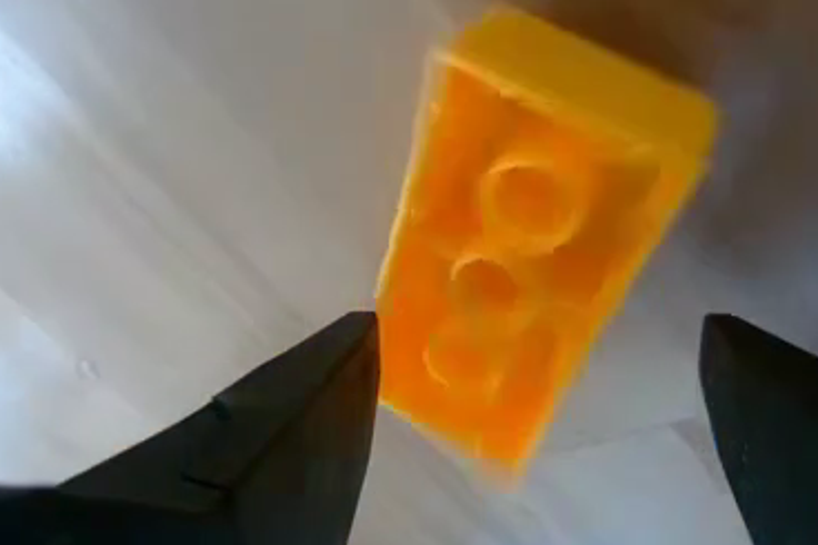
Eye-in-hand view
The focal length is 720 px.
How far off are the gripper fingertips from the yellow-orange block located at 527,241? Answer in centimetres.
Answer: roughly 2.8 cm
